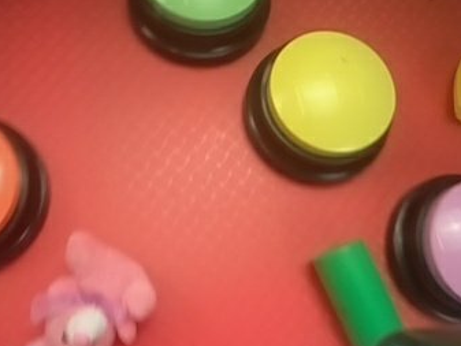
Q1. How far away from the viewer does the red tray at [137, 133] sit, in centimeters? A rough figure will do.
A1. Roughly 27 cm.

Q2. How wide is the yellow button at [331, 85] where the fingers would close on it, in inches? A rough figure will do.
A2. That'd be about 3 in.

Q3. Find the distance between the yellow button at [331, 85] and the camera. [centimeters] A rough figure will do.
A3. 25 cm.

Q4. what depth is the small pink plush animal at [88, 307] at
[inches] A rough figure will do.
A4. 9 in from the camera.

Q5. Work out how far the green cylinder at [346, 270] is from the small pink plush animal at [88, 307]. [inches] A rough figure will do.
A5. roughly 5 in

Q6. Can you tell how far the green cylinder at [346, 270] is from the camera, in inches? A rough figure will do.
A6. That's 10 in.

